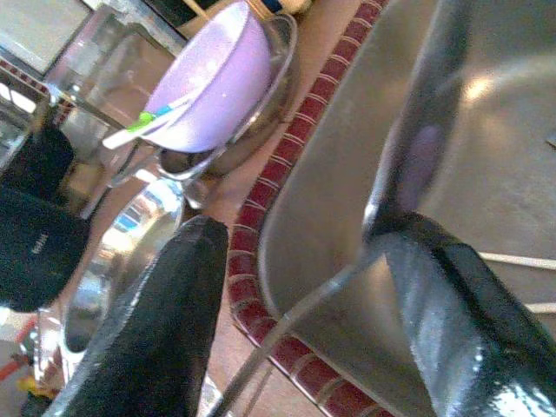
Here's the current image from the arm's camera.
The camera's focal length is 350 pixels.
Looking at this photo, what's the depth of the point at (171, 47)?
17.8 inches
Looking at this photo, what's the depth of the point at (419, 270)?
3.1 inches
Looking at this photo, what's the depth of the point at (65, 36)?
14.9 inches
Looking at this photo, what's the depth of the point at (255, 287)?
8.6 inches
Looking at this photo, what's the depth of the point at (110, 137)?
11.9 inches
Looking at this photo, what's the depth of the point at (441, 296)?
2.7 inches
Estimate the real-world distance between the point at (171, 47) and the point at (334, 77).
10.9 inches
